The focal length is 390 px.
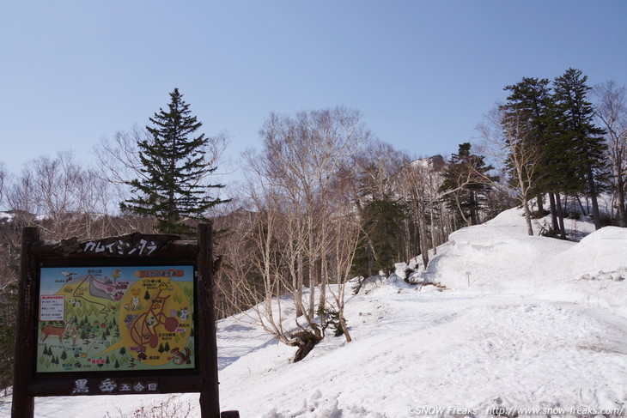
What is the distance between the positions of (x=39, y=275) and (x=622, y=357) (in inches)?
324

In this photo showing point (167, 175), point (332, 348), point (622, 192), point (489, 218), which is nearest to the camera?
point (332, 348)

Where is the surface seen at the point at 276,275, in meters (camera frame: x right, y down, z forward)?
(-1.10, 1.99, 11.76)

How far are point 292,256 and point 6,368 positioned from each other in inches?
625

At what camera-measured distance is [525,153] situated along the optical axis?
27328 millimetres

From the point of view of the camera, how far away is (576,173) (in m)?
27.4

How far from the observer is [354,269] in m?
28.3

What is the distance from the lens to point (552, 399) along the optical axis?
491cm

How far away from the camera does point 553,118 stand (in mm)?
28875

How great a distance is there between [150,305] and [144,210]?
19262 millimetres

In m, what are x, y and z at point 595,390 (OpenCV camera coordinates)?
(3.66, 2.35, 5.07)

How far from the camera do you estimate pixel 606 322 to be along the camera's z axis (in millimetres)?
9477

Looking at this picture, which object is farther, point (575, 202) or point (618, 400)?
point (575, 202)

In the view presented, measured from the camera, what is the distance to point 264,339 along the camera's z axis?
20.7 metres

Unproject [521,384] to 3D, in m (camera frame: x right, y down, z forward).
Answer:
(2.90, 2.45, 5.44)

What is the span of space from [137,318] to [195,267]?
77 cm

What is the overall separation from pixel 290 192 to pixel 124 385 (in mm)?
14782

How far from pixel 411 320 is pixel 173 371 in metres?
10.3

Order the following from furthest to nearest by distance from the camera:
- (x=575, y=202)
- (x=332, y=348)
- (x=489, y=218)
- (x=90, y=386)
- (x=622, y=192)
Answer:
(x=489, y=218)
(x=575, y=202)
(x=622, y=192)
(x=332, y=348)
(x=90, y=386)

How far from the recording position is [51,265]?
13.2 ft

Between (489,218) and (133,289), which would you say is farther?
(489,218)

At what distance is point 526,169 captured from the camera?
88.4 feet

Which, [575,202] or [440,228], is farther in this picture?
[440,228]
